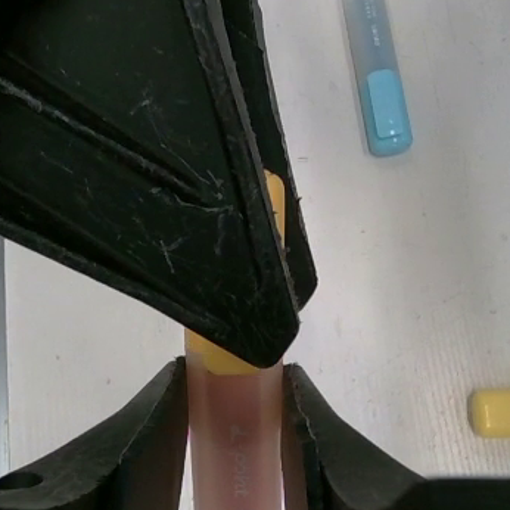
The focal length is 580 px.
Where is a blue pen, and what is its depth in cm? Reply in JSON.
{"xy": [386, 124], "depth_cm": 31.7}
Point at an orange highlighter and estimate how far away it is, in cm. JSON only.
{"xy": [233, 394], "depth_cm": 13.2}
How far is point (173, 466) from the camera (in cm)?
11.6
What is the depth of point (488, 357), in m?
0.300
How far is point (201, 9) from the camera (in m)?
0.091
